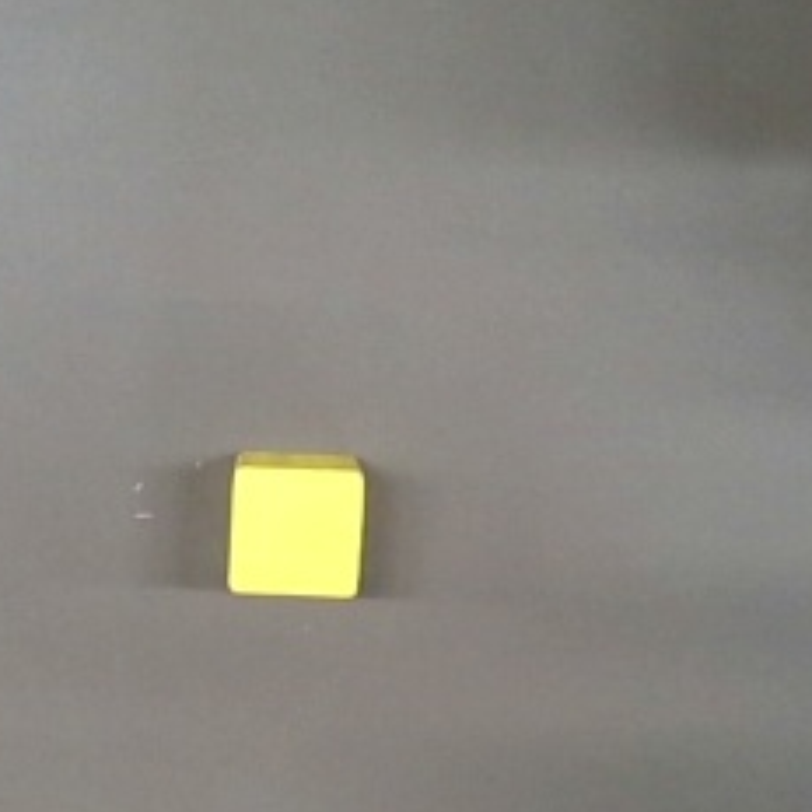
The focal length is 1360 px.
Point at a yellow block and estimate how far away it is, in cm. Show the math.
Pixel: (302, 502)
Edge pixels: (294, 593), (301, 456)
Size in the image = √((301 - 294)² + (593 - 456)²) = 137 px
Actual size ≈ 5.2 cm
Depth = focal length · actual size / size in the image = 1360 · 5.2 / 137 = 51.6 cm
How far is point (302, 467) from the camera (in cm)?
53.1
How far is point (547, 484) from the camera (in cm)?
56.3
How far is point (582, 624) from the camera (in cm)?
57.1
